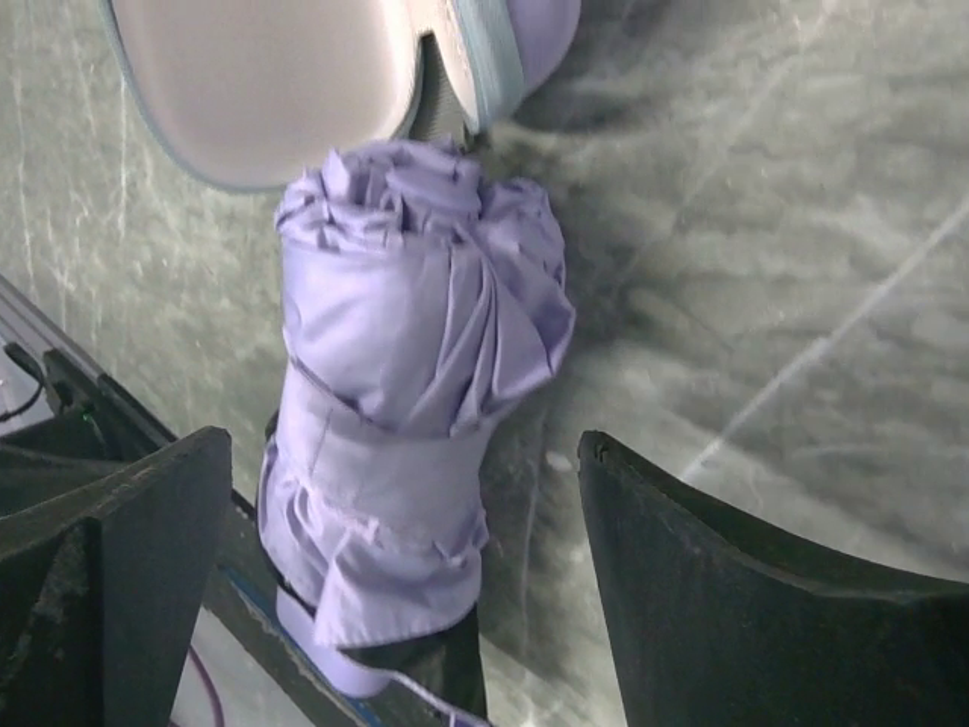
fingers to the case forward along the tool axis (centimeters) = 9
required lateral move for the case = left
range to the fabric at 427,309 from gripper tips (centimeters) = 3
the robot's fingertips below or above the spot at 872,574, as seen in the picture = above
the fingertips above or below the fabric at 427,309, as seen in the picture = below
